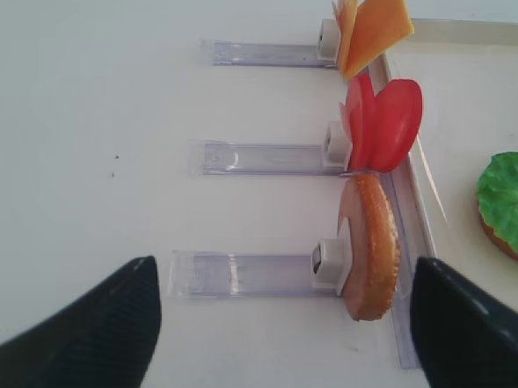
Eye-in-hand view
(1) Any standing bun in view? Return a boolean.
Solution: true
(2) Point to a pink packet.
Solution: I can't see the pink packet here.
